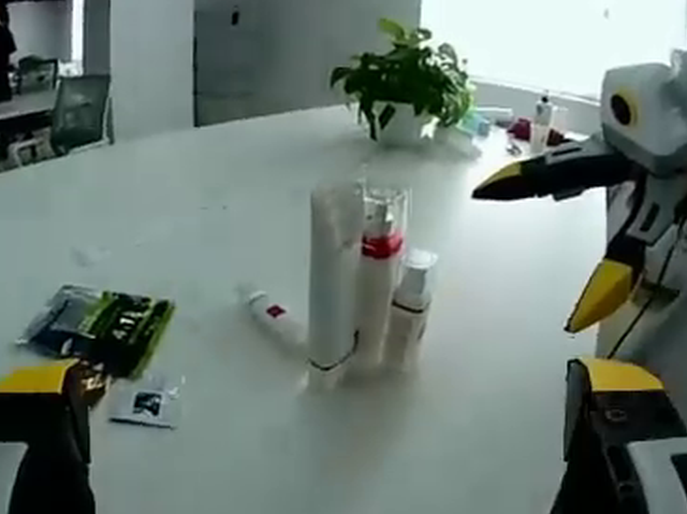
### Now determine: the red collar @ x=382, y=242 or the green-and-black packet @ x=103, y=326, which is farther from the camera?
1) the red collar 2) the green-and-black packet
2)

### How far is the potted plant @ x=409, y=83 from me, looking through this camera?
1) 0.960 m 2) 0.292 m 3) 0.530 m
1)

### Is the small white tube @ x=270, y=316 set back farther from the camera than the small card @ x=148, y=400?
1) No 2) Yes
2)

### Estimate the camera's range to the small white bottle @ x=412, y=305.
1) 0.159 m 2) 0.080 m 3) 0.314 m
3)

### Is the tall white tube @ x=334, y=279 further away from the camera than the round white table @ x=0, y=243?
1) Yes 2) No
2)

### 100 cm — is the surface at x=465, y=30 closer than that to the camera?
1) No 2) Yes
1)

